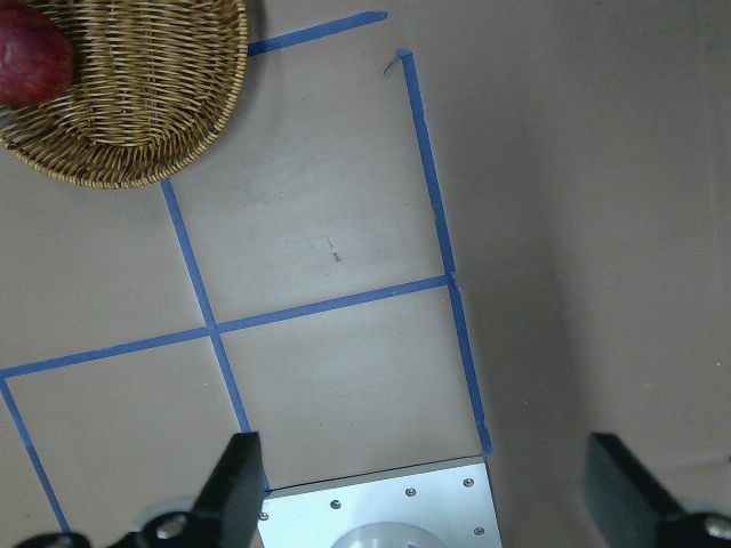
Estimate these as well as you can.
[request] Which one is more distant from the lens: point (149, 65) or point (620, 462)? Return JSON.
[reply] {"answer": "point (149, 65)"}
